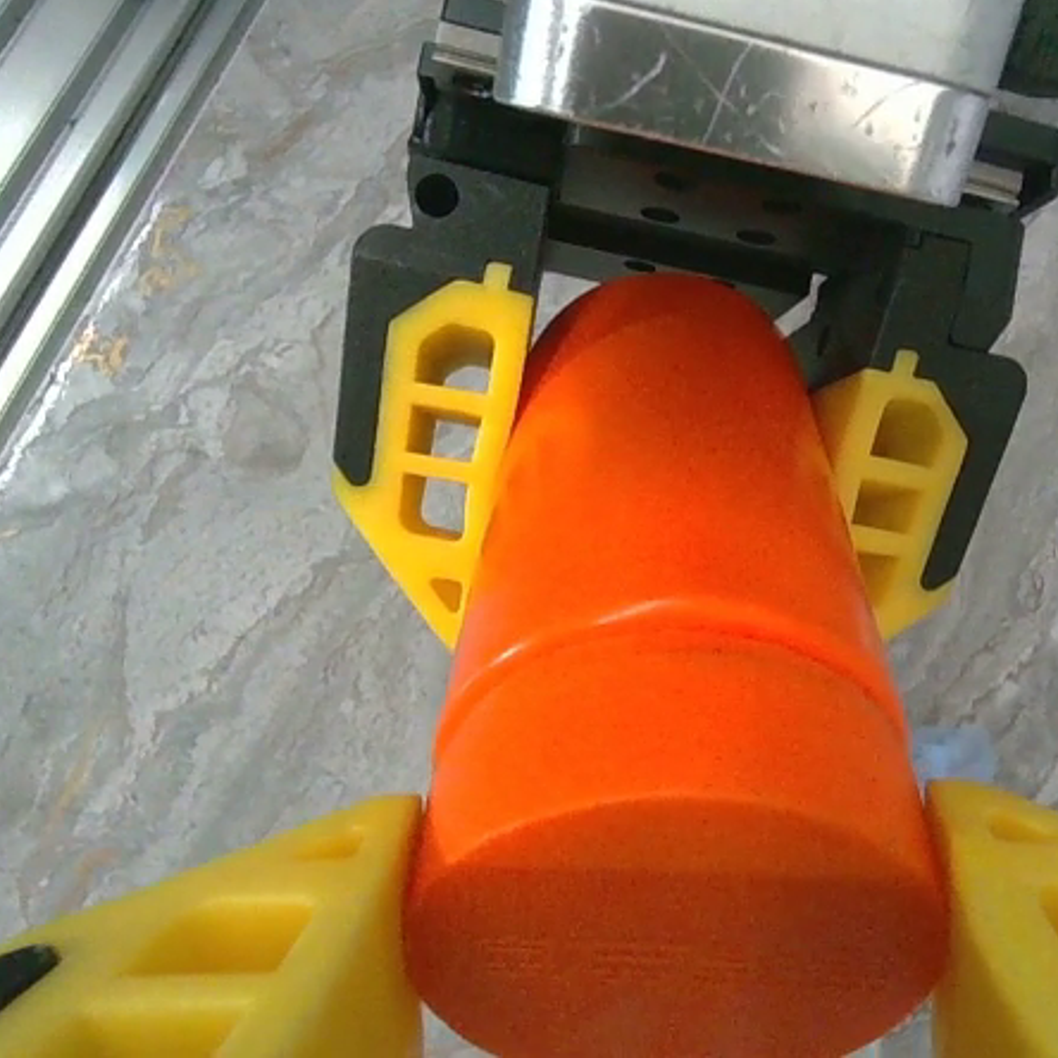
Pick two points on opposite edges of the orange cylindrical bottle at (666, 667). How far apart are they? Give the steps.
True span ≈ 4.2 cm
Edge pixels: (453, 667), (885, 667)
Span in the image = 885 − 453 = 432 px
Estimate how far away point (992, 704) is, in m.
0.439
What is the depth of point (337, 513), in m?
0.345
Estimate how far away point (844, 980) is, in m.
0.079
